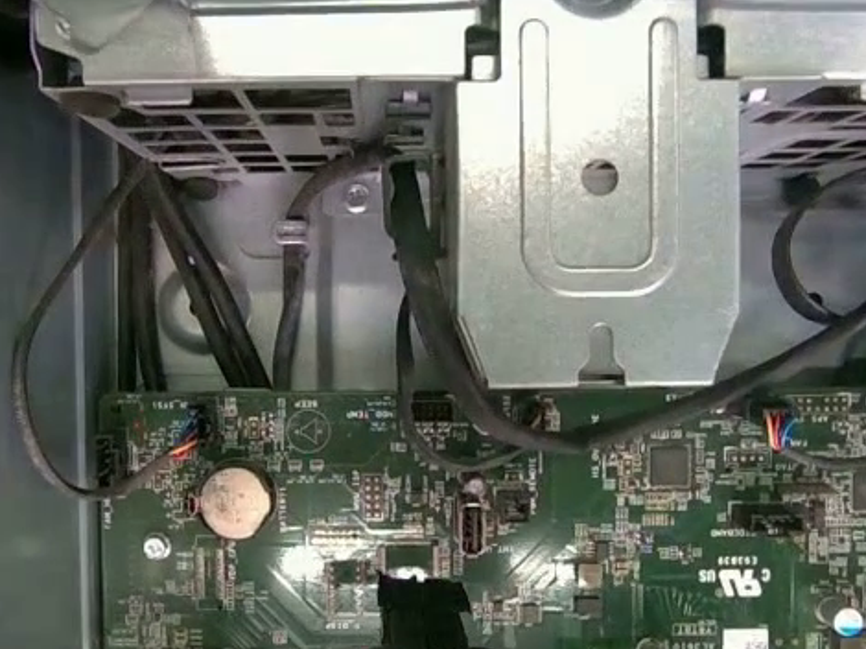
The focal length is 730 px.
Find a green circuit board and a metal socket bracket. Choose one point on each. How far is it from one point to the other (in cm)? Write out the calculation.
Green circuit board: at (680, 552), depth ≈ 21.0 cm
Metal socket bracket: at (594, 183), depth ≈ 12.6 cm
Difference in the image plane ≈ 10.3 cm
Depth difference = 21.0 - 12.6 = 8.4 cm
Straight-line distance = √(difference in the image plane² + depth difference²) = √(10.3² + 8.4²) = 13.3 cm
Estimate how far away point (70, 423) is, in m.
0.198
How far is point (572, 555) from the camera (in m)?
0.211
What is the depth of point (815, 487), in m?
0.207
